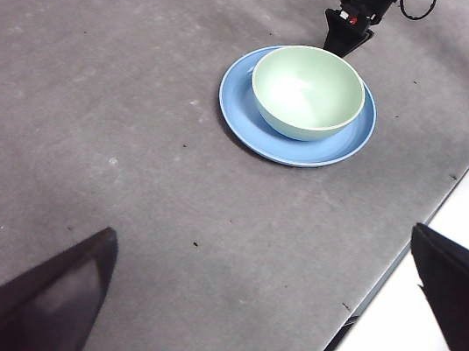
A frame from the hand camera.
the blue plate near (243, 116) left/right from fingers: left: 3.0 centimetres
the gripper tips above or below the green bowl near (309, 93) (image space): below
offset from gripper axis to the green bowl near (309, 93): right: 5.6 centimetres; down: 5.4 centimetres
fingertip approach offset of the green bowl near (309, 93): 41.4 centimetres
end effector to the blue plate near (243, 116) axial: 36.9 centimetres
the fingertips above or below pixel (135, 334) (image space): above
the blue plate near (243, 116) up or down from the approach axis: down
